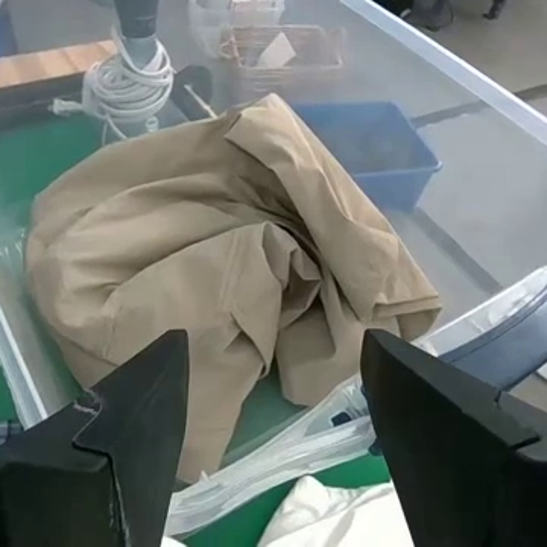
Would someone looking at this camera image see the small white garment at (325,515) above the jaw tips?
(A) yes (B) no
B

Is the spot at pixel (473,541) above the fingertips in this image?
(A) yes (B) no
B

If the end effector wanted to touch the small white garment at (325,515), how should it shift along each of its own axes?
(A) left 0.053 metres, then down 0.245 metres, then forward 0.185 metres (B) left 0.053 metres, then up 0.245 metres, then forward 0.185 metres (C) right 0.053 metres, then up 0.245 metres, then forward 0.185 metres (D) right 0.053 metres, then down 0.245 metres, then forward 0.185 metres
D

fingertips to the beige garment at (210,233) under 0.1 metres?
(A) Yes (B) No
B

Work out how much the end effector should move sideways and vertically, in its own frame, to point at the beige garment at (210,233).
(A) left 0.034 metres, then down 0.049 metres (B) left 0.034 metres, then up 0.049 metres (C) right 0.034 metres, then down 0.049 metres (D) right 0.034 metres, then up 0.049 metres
A

